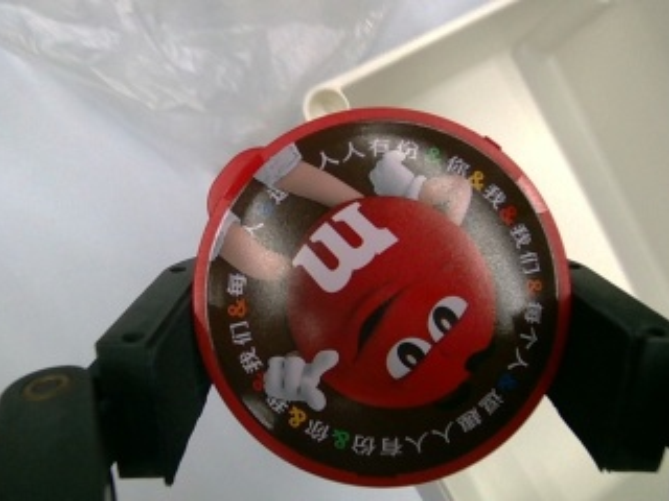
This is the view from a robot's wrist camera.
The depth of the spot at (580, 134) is 29.3 cm.
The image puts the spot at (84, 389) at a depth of 6.1 cm.
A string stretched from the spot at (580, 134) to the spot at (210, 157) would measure 23.3 cm.
